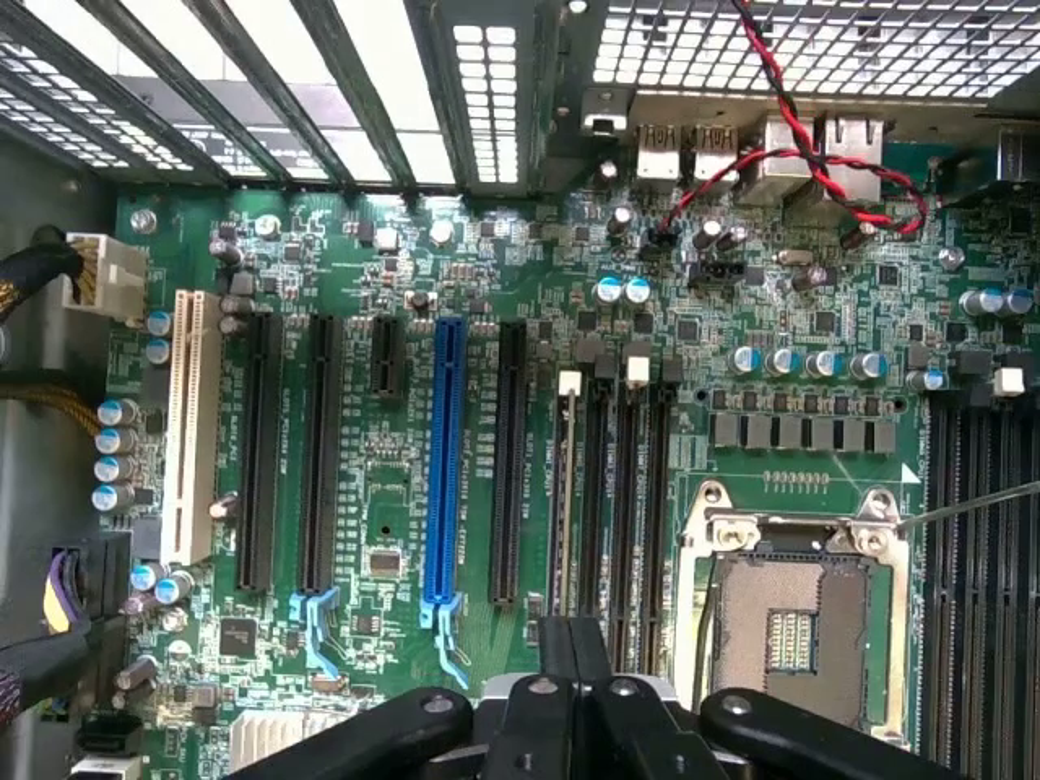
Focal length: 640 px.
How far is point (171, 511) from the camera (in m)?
0.197
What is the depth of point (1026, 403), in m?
0.196
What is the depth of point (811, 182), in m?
0.191
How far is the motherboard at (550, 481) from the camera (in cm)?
21.1
